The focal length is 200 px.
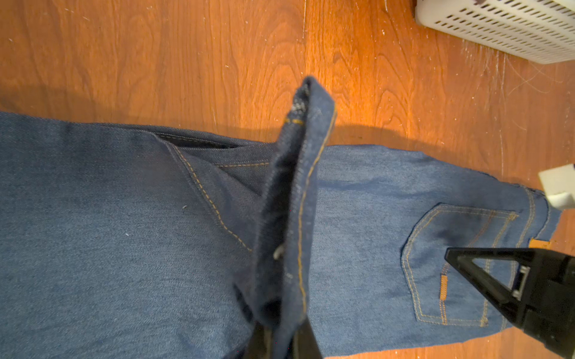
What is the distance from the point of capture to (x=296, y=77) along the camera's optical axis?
216 mm

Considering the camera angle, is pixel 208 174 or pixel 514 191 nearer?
pixel 208 174

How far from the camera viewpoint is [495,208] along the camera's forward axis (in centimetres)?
29.1

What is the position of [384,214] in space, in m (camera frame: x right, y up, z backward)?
(0.123, -0.034, -0.244)

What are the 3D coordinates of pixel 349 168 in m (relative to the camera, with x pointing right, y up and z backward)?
(0.070, 0.016, -0.213)

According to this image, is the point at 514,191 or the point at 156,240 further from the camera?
the point at 514,191

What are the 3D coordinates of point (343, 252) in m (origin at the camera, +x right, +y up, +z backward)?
(0.069, -0.073, -0.231)

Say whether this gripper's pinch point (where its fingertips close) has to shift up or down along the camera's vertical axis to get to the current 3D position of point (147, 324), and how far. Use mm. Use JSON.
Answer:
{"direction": "down", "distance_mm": 60}

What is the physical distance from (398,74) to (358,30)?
2.85 inches

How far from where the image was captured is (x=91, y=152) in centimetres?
16.1

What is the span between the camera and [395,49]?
0.253 metres

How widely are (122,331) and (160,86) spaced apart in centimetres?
19.9

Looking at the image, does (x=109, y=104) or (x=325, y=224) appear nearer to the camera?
(x=109, y=104)

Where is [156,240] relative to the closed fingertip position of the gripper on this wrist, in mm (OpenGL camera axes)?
(-108, 6, -79)

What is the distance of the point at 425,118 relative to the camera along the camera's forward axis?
271mm

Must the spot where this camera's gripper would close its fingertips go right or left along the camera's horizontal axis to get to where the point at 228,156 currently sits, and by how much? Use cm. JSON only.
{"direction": "left", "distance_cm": 5.0}

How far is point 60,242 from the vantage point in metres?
0.158

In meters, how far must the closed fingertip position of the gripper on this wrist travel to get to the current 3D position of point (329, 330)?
0.173

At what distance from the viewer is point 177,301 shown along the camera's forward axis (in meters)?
0.176

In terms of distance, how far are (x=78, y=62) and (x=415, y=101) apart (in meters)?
0.355

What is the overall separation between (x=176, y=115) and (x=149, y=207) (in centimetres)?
7.9

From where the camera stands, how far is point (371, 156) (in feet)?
0.711

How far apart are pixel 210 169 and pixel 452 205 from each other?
1.013 ft

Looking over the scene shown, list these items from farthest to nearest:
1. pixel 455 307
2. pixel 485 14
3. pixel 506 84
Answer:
pixel 506 84 > pixel 455 307 > pixel 485 14

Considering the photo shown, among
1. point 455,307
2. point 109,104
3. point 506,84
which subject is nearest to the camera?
point 109,104

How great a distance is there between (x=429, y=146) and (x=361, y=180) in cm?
13.5

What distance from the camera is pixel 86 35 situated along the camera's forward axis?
162 millimetres
